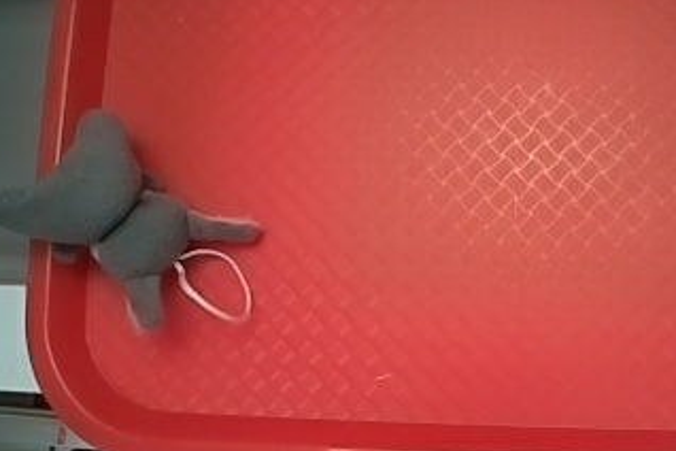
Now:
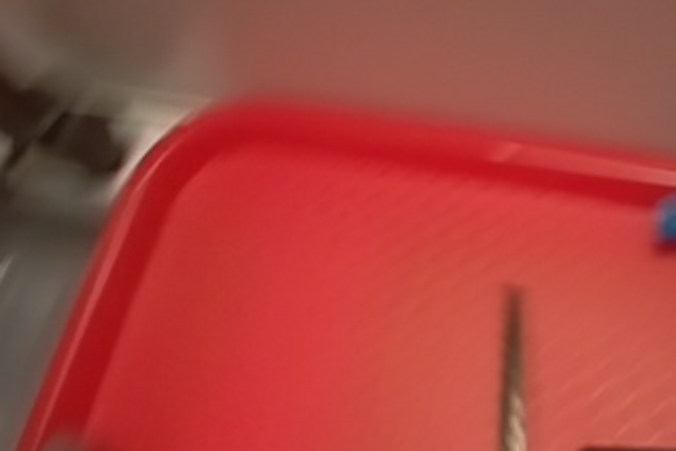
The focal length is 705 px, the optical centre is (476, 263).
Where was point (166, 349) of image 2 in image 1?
[168, 13]
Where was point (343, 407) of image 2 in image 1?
[361, 23]
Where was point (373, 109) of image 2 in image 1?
out of view
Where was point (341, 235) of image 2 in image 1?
out of view
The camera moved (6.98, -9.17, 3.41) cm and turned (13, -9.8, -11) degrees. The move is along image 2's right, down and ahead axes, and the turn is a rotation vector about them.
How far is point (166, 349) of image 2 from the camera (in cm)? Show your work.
In image 1: (168, 13)
Lens distortion: too large to triangulate
Estimated depth ≈ 29.6 cm
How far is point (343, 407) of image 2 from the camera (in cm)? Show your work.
In image 1: (361, 23)
Lens distortion: small
With the camera's turn undone = (361, 23) rotated by (-13, 9.8, 11) degrees = (515, 187)
Parallax in y = 187 - 407 = -220 px
Pixels from centre = 187 - 263 = -76 px
Depth = (focal length * move down - pixels from centre * move ahead) / parallax = (705 * (-9.17) - (-76) * 3.41) / (-220) = (-6464.85 - (-259.16)) / (-220) = -6205.69 / (-220) = 28.2 cm
